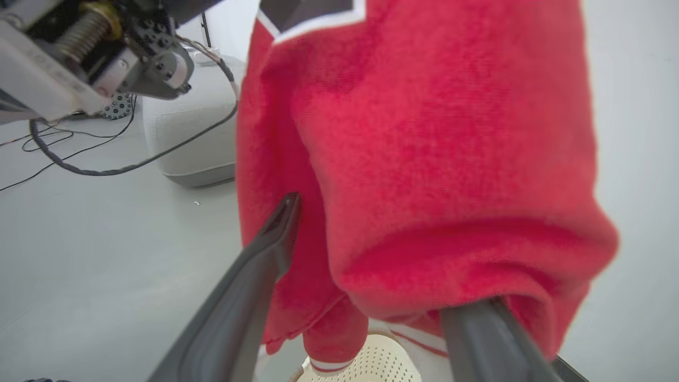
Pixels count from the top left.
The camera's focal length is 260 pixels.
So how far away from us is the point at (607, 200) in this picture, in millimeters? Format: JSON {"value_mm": 391}
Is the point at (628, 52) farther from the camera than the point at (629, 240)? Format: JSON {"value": false}
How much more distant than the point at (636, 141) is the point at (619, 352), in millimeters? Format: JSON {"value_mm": 59}
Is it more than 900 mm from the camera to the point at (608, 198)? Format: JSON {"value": false}
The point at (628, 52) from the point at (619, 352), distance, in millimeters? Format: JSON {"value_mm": 469}
